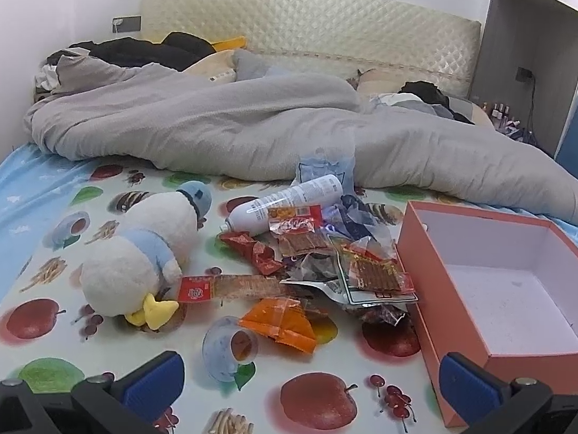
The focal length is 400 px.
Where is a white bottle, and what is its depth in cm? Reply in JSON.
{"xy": [250, 217], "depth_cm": 64.6}
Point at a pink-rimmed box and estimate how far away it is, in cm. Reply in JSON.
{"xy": [510, 295], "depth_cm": 63.4}
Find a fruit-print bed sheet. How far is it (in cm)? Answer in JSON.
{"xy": [75, 345], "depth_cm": 42.6}
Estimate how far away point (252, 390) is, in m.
0.42
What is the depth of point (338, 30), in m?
1.78
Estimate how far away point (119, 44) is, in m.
1.36
